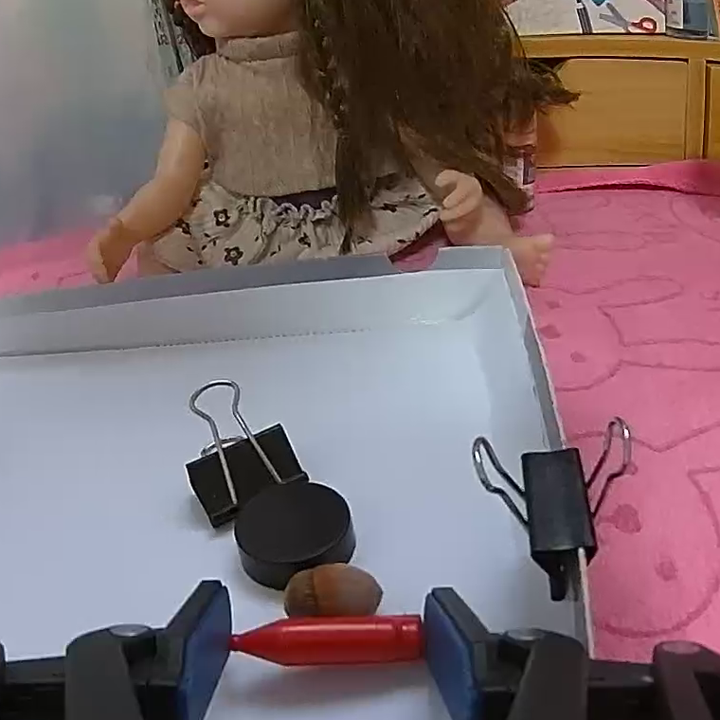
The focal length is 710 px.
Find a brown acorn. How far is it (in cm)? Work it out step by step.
Position in the image: (335, 589)
Edges: (283, 591), (381, 589)
Apparent size = sqrt((381 - 283)**2 + (591 - 589)**2) = 98 px
Actual size ~ 2.5 cm
Distance from the camera = focal length * actual size / apparent size = 710 * 2.5 / 98 = 18.1 cm
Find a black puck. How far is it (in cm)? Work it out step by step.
Position in the image: (297, 532)
Edges: (240, 553), (349, 506)
Apparent size = sqrt((349 - 240)**2 + (553 - 506)**2) = 119 px
Actual size ~ 3.3 cm
Distance from the camera = focal length * actual size / apparent size = 710 * 3.3 / 119 = 19.7 cm
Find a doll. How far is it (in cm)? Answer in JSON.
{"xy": [316, 63], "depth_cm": 28.3}
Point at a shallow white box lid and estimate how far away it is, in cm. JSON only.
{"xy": [534, 357], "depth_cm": 21.1}
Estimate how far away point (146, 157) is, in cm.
40.2
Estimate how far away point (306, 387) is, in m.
0.262
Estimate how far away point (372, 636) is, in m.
0.151
